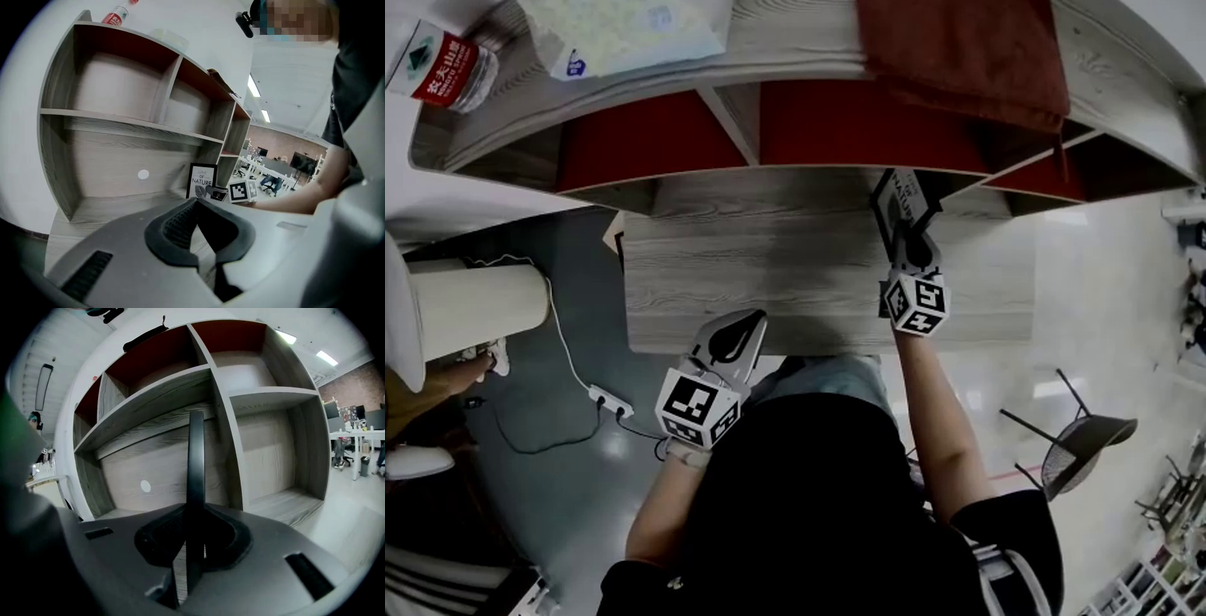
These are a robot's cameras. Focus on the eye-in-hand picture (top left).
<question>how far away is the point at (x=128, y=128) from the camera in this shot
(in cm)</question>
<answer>Maybe 27.0cm.</answer>
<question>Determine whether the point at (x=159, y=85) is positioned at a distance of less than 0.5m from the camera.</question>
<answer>Yes</answer>
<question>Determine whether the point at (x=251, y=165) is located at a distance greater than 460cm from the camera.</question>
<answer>No</answer>
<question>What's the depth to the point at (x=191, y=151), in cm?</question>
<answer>It's 50.0cm away.</answer>
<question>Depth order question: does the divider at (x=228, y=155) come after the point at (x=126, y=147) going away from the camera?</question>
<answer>Yes</answer>
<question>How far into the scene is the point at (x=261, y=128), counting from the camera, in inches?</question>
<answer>Depth: 146.4in.</answer>
